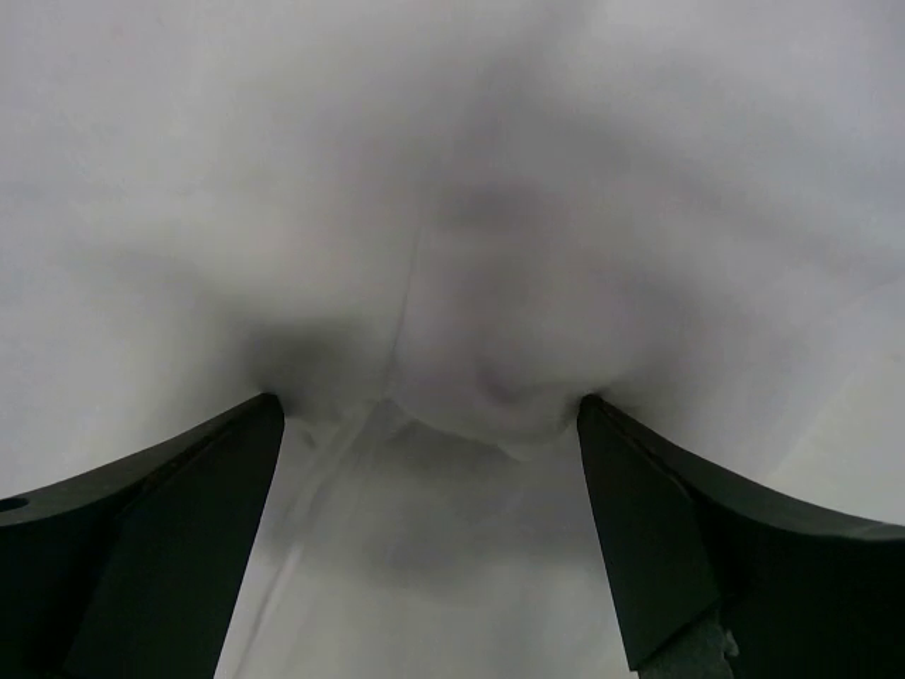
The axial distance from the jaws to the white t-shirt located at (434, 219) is three centimetres.
